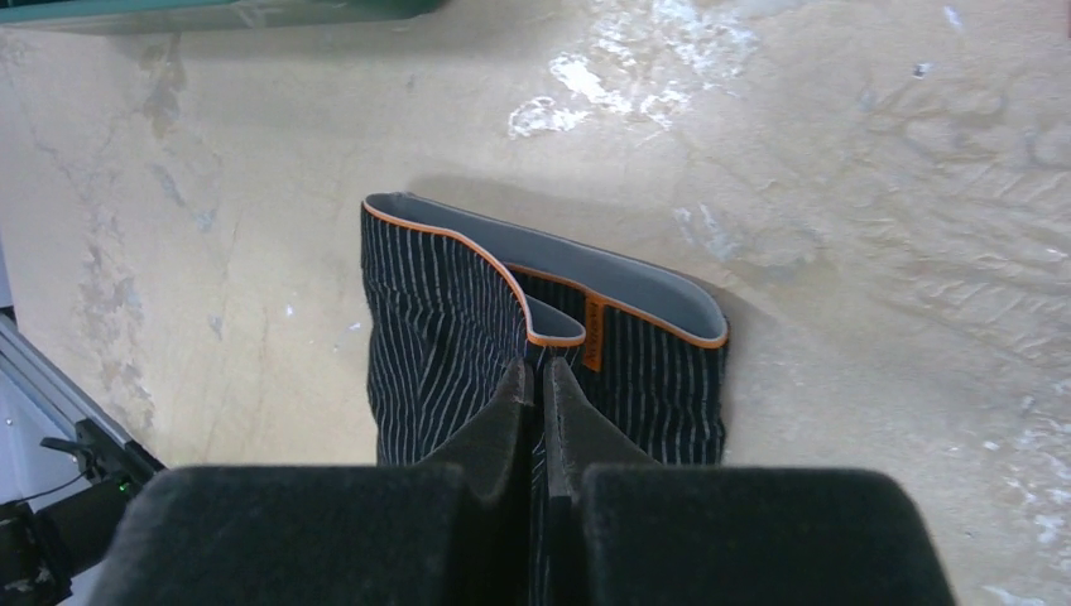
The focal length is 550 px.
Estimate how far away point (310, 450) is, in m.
0.343
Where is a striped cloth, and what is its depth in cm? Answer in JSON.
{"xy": [489, 291], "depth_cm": 19.5}
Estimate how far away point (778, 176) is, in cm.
16.9
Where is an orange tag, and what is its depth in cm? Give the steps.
Location: (592, 308)
Edge pixels: (592, 370), (595, 299)
Apparent size = √((595 − 592)² + (370 − 299)²) = 71 px
Real size ≈ 2.7 cm
Depth = focal length × real size / apparent size = 550 × 2.7 / 71 = 20.9 cm
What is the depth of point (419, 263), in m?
0.221
